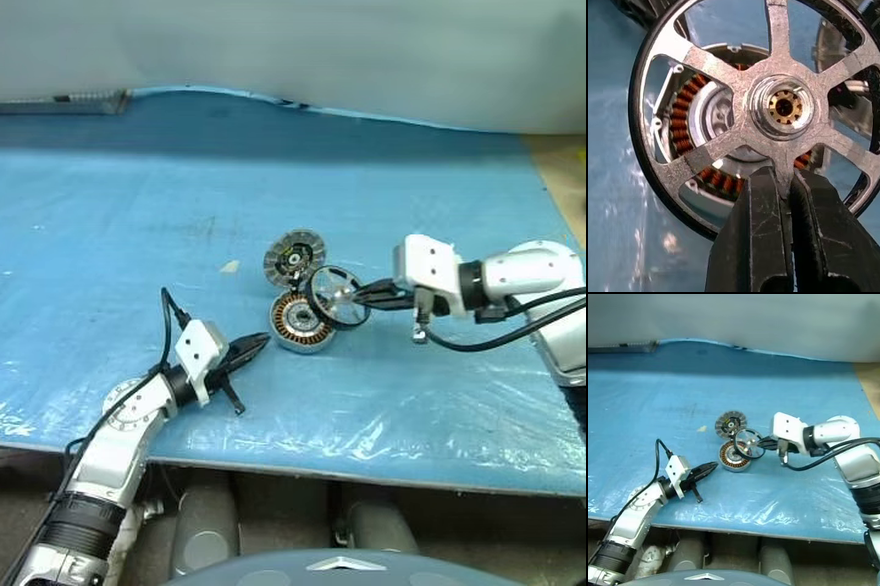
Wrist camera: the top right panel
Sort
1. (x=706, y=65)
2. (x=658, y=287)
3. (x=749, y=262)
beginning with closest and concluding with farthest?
(x=749, y=262), (x=706, y=65), (x=658, y=287)

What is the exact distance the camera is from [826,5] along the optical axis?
0.102 m

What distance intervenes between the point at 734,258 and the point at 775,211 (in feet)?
0.047

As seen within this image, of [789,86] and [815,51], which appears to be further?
[815,51]

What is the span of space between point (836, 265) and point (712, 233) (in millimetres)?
45

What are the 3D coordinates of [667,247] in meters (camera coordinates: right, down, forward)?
(-0.032, 0.050, 0.172)

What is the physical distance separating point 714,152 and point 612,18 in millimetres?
168

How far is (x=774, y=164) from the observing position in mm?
99

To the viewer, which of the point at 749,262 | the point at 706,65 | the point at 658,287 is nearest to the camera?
the point at 749,262

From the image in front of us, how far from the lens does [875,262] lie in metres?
0.064

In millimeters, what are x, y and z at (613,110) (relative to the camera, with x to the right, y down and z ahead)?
(-67, -19, 196)

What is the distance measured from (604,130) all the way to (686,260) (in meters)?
0.081

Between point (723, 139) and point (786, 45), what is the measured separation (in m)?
0.033

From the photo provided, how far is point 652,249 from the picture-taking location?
0.171m

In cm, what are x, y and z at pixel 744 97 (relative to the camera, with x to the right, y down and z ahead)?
(0.3, -1.3, 9.8)

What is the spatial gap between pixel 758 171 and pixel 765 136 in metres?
0.011

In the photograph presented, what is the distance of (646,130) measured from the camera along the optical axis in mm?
94

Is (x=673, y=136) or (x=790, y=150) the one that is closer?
(x=790, y=150)

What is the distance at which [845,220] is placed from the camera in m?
0.072

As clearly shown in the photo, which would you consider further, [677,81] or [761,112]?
[677,81]

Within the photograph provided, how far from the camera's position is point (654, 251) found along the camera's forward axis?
17.0cm

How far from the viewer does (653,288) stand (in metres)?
0.163

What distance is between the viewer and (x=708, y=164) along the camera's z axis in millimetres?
94
